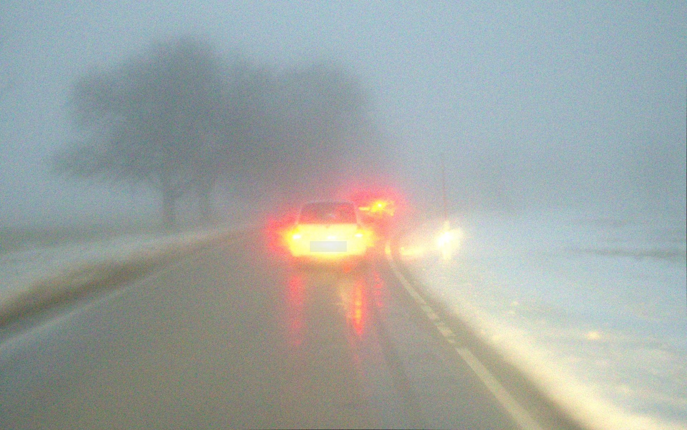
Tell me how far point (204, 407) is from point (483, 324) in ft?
20.8

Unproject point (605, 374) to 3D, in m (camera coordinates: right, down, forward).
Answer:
(2.12, 1.30, 9.81)

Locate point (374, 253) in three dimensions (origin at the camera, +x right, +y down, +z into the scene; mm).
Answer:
(647, 841, 23996)

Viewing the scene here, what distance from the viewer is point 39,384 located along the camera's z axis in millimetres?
9619

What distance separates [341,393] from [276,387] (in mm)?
588

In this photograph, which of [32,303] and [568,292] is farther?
[568,292]

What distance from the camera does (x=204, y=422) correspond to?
8172mm

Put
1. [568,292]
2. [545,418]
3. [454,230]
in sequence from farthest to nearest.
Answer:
[454,230]
[568,292]
[545,418]

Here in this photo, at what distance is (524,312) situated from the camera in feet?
49.9

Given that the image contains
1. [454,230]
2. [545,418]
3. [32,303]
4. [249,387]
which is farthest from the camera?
[454,230]

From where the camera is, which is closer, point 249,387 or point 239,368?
point 249,387

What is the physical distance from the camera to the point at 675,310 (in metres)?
16.7

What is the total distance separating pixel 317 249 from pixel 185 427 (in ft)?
52.1

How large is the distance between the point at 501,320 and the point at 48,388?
6157 mm

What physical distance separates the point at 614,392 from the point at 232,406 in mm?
2784

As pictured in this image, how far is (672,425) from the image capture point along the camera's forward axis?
24.9ft

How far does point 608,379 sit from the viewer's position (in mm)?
9514

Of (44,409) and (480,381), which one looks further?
(480,381)

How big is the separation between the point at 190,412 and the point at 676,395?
138 inches

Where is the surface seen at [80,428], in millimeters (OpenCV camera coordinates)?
(-1664, 1380, 7826)

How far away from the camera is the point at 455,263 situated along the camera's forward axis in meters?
23.8

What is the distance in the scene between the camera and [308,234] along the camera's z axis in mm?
23999

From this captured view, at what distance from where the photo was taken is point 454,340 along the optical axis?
42.8 ft
